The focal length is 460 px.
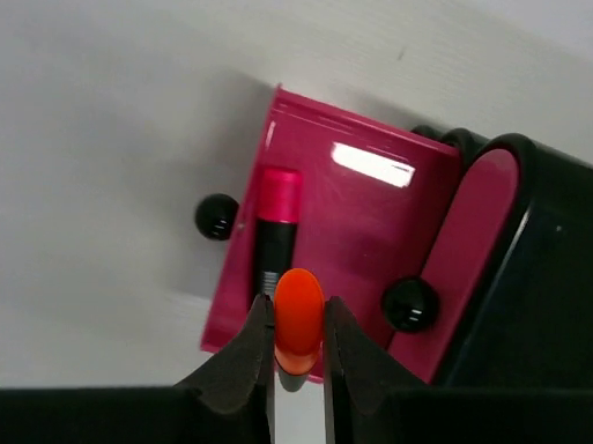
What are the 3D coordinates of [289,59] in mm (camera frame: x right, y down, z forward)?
(-5, -121, 344)

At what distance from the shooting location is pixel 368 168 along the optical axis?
294 millimetres

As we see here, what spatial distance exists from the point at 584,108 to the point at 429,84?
14.1cm

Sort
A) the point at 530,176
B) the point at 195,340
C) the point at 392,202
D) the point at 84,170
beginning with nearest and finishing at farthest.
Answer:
the point at 530,176
the point at 392,202
the point at 84,170
the point at 195,340

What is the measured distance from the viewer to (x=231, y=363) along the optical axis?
0.289ft

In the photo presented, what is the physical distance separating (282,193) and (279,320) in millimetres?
167

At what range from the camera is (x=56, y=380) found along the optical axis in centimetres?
38.4

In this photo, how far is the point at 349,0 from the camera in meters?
0.339

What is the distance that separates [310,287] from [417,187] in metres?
0.184

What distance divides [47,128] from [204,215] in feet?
0.487

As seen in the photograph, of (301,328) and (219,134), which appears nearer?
(301,328)

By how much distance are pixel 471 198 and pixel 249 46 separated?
201mm

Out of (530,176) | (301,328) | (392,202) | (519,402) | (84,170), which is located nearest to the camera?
(519,402)

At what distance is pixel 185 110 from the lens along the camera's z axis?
34.5cm

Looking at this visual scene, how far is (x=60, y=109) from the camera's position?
0.335m

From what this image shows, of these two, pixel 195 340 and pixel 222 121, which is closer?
pixel 222 121

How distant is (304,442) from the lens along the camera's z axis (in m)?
0.428

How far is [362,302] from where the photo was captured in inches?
12.57

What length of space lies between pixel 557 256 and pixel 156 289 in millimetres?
293

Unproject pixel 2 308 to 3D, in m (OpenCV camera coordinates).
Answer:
(-0.234, 0.069, 0.364)

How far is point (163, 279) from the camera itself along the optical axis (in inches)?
14.71

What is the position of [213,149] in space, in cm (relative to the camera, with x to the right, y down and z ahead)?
(-6.4, -5.5, 35.4)

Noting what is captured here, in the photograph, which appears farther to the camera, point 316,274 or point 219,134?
point 219,134
